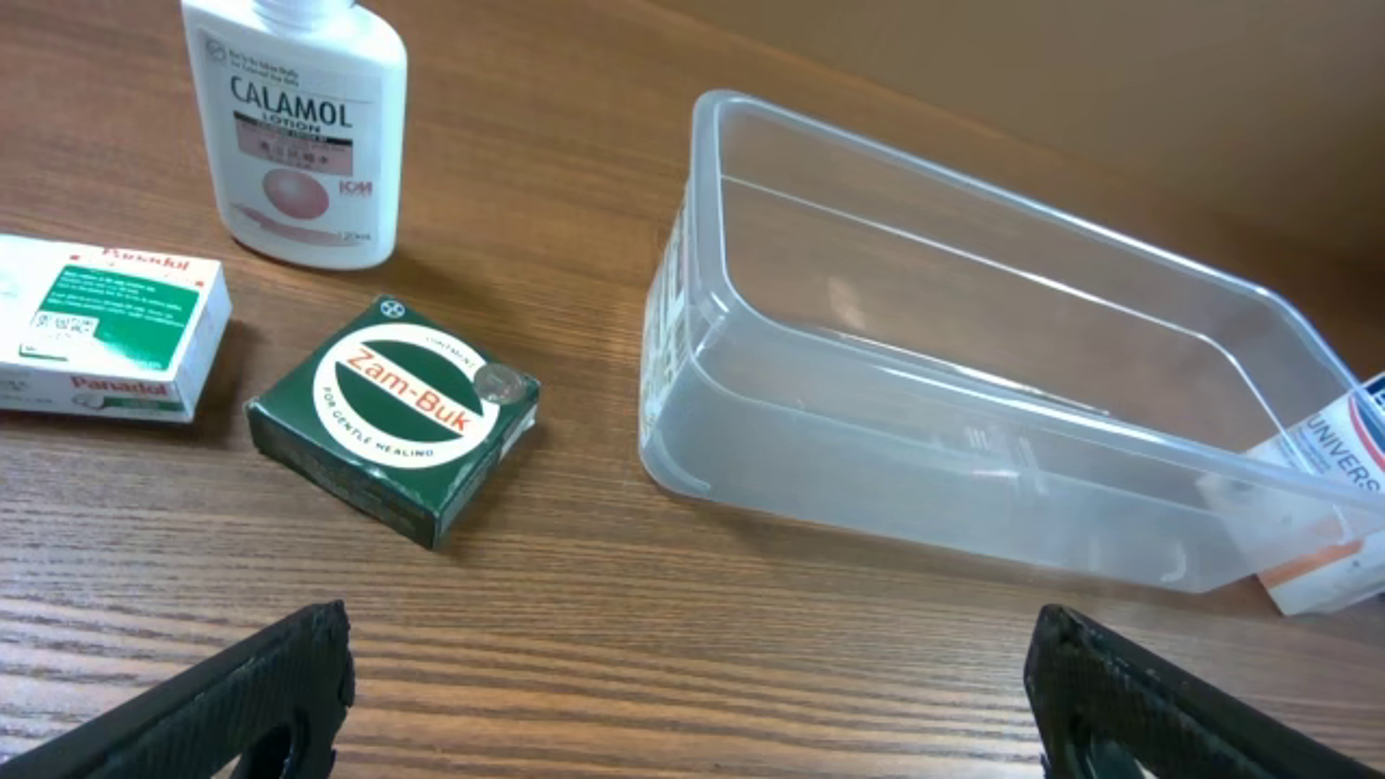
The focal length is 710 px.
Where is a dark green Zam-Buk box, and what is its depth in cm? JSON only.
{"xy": [397, 418], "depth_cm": 21.6}
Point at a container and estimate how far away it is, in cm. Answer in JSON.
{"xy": [845, 284], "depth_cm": 33.7}
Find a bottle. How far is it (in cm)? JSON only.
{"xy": [299, 61], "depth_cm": 20.7}
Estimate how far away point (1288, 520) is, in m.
0.275
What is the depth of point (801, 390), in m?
0.209
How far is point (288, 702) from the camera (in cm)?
8.1
